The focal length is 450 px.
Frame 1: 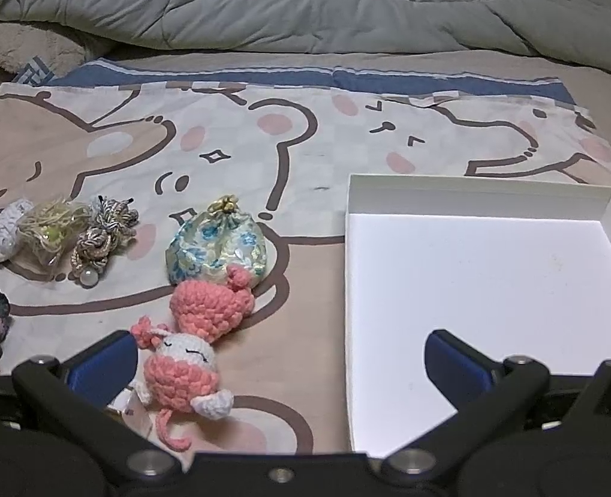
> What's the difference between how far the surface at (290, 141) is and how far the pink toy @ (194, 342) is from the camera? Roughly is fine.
about 23 centimeters
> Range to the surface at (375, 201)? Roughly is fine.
about 45 centimeters
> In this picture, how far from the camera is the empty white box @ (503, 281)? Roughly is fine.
about 40 centimeters
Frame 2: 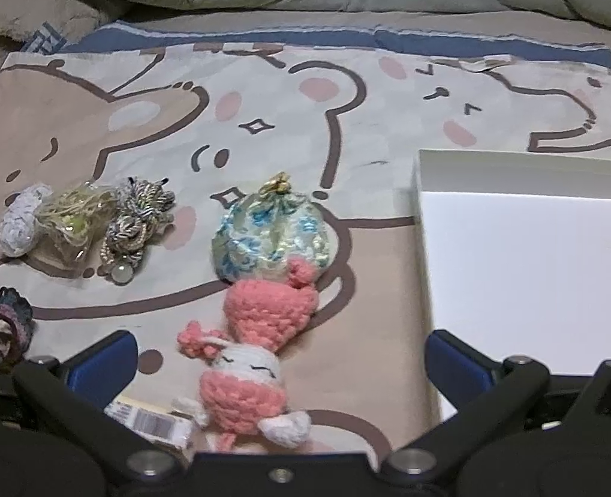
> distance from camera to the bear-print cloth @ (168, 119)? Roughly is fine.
about 48 centimeters
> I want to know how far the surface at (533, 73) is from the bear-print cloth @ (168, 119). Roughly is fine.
about 48 centimeters
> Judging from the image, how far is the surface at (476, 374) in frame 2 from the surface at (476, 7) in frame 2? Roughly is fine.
about 76 centimeters
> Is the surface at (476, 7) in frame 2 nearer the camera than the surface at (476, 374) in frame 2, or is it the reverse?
the surface at (476, 374) in frame 2
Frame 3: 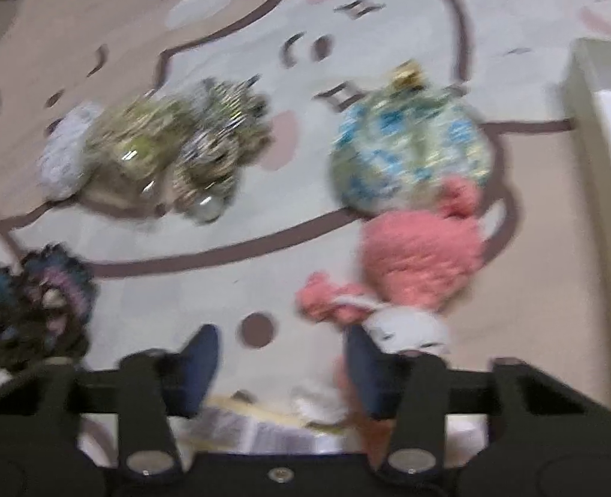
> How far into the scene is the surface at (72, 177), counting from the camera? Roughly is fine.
about 29 centimeters
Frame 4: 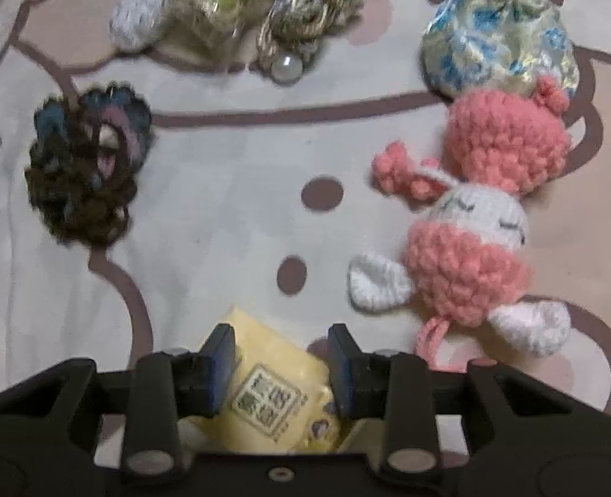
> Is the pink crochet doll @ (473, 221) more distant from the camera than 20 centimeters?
no
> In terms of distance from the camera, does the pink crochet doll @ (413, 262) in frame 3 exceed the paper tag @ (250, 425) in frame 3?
yes
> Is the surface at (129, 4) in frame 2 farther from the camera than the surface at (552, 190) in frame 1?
yes
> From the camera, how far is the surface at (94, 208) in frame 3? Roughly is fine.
about 30 centimeters
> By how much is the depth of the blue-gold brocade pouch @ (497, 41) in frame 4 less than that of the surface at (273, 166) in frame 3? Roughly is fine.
8 centimeters
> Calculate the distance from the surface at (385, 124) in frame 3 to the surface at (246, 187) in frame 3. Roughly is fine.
about 10 centimeters
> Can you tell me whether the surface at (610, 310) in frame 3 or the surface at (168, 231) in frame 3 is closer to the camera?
the surface at (610, 310) in frame 3
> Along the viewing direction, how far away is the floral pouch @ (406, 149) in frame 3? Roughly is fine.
about 24 centimeters
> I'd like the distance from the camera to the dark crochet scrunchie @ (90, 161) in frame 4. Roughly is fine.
about 23 centimeters
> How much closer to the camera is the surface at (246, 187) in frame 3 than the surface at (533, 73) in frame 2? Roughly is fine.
23 centimeters
